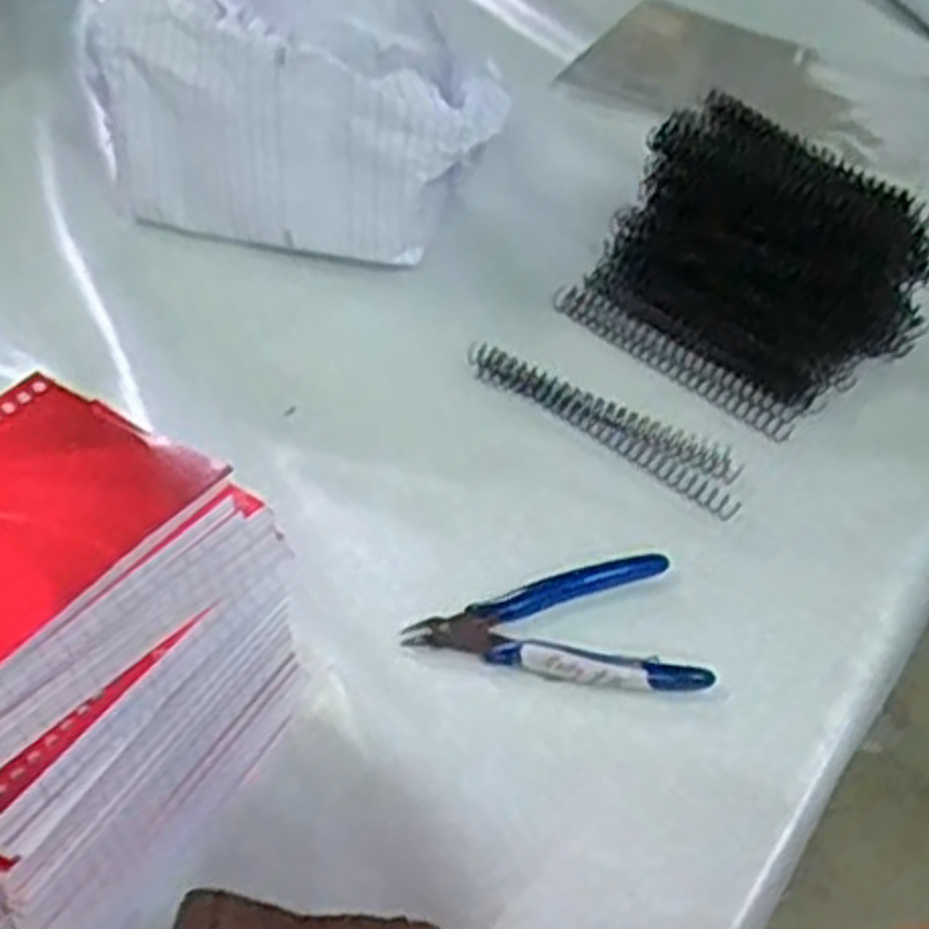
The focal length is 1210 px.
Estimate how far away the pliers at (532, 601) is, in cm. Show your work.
Edges: (402, 634), (716, 680)
Physical span across the line of sight ~ 13.3 cm
Apparent span = sqrt((716 - 402)**2 + (680 - 634)**2) = 317 px
Depth = focal length * physical span / apparent span = 1210 * 13.3 / 317 = 50.8 cm
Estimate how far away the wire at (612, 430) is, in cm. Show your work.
Edges: (472, 346), (741, 504)
Physical span across the line of sight ~ 15.6 cm
Apparent span = sqrt((741 - 472)**2 + (504 - 346)**2) = 312 px
Depth = focal length * physical span / apparent span = 1210 * 15.6 / 312 = 60.5 cm
